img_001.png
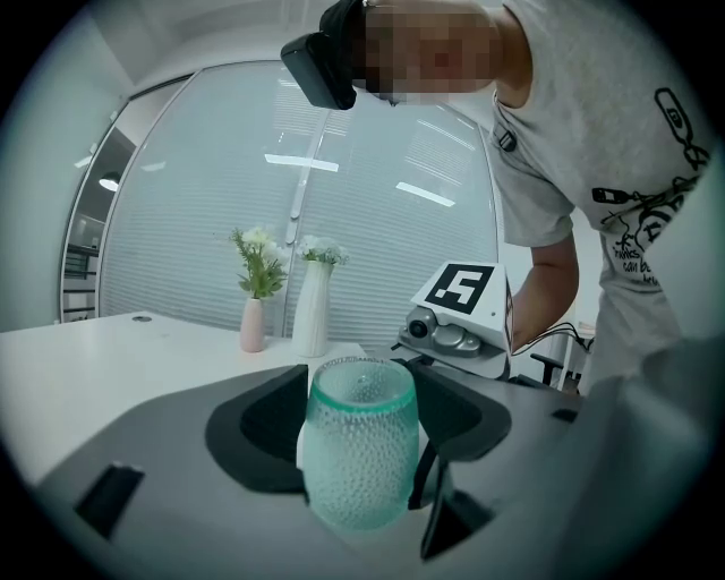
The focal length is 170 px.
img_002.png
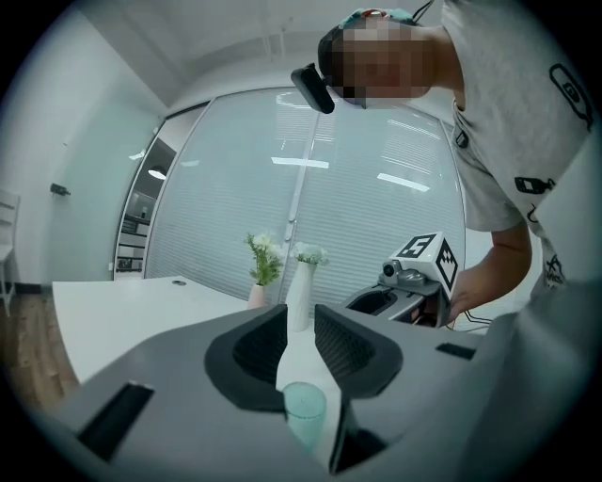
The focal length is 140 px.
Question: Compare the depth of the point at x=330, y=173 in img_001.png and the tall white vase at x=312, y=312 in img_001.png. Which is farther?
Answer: the point at x=330, y=173 in img_001.png

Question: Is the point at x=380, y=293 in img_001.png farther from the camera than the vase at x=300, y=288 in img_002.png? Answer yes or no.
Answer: yes

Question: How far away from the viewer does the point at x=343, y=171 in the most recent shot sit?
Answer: 69.4 cm

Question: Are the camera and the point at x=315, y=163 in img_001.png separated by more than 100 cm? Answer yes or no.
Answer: no

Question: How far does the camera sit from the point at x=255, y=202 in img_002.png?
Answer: 71.0 cm

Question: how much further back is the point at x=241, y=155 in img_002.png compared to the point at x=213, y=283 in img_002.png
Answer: 10.1 cm

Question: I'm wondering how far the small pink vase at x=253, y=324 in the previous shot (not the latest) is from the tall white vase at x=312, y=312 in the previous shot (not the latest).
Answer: 15.0 cm

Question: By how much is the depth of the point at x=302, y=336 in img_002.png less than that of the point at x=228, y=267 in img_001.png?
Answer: 9.0 cm

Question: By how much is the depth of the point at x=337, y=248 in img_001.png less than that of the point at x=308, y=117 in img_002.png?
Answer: 34.9 cm

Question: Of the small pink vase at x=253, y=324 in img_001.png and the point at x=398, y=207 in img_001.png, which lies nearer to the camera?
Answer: the small pink vase at x=253, y=324 in img_001.png

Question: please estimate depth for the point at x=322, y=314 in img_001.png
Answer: 42.6 cm

